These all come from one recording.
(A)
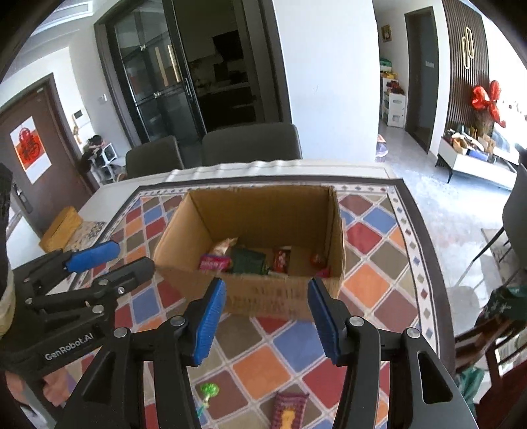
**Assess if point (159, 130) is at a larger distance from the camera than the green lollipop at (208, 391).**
Yes.

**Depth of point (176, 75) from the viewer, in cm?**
About 114.6 centimeters from the camera.

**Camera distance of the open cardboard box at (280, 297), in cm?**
Its depth is about 21.6 centimeters.

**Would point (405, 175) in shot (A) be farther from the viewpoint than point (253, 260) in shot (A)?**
Yes.

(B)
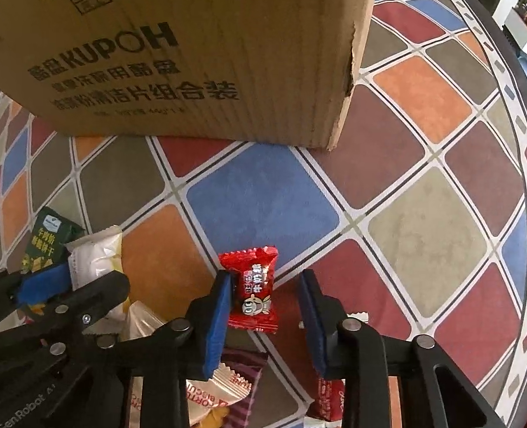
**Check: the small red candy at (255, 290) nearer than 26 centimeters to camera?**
Yes.

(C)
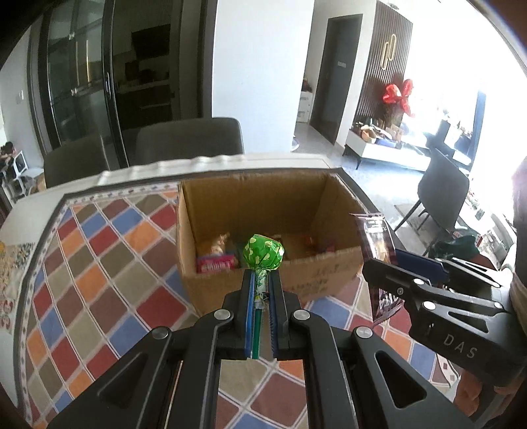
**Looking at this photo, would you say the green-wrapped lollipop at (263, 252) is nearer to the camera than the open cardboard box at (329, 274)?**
Yes.

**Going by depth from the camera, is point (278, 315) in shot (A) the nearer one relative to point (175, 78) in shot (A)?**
Yes.

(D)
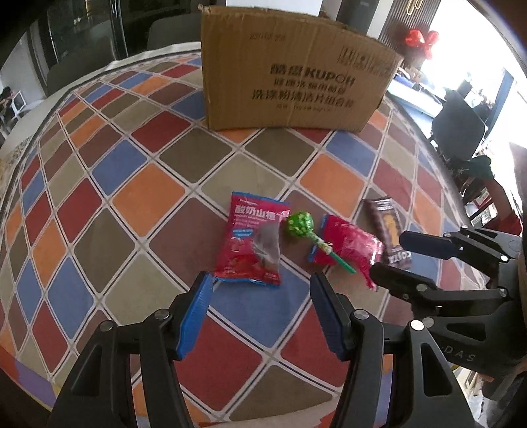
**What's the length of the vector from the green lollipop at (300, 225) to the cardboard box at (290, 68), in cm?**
I get 15.8 centimeters.

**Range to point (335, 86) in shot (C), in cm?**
Close to 239.3 centimeters.

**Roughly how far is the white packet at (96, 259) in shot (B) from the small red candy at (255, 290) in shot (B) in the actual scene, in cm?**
Straight line: 9.1 centimeters.

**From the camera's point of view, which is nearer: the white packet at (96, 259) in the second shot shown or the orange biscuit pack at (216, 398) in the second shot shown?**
The orange biscuit pack is the nearer one.

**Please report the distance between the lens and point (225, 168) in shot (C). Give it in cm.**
Point (225, 168) in shot (C) sits about 56.6 centimeters away.

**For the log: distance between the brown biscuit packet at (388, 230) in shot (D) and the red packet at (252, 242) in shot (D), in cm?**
roughly 15.2 centimeters

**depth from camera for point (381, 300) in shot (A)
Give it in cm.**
Depth: 28.2 centimeters.

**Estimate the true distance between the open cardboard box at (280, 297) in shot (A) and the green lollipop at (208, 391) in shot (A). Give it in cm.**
Around 18.1 centimeters, point to point.

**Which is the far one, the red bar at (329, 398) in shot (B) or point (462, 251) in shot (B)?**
I'd go with point (462, 251) in shot (B).

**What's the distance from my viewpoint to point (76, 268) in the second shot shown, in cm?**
It's roughly 11.4 centimeters from the lens.

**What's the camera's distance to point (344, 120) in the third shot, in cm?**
Around 229.7 centimeters.

